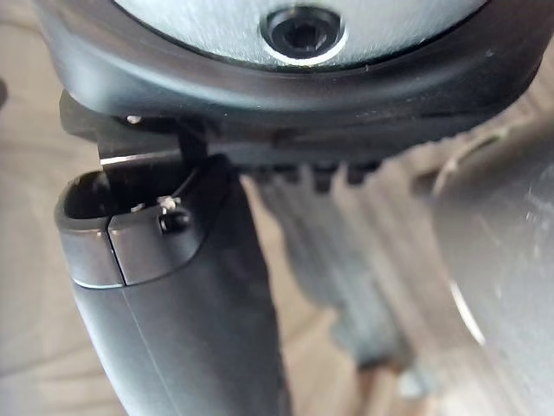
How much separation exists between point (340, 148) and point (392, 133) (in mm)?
13

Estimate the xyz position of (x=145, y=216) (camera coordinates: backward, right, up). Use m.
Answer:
(-0.046, -0.024, -0.001)

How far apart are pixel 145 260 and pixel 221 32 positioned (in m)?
0.041

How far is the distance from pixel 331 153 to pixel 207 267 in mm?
44

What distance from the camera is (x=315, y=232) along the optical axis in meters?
0.666

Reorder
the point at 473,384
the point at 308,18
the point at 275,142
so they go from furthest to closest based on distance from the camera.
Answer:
1. the point at 473,384
2. the point at 275,142
3. the point at 308,18

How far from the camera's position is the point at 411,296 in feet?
2.069

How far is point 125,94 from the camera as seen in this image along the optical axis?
4.9 centimetres

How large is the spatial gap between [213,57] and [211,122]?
0.044 ft

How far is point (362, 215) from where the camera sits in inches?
25.04

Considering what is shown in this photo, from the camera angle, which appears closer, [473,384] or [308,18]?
[308,18]

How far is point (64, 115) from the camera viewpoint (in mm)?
60

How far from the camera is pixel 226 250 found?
0.056 meters

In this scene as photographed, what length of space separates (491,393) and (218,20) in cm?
83.4

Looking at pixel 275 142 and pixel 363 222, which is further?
pixel 363 222

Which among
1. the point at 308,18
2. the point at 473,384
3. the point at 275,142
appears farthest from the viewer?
the point at 473,384

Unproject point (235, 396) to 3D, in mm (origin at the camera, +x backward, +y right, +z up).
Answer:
(-61, -11, -43)

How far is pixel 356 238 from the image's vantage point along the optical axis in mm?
655

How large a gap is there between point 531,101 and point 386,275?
0.434m

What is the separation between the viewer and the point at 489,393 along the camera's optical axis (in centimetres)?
57.2

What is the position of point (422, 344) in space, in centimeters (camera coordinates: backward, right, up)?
(-63.8, 34.3, -32.5)

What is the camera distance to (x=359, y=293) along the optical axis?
629mm

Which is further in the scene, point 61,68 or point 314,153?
point 314,153
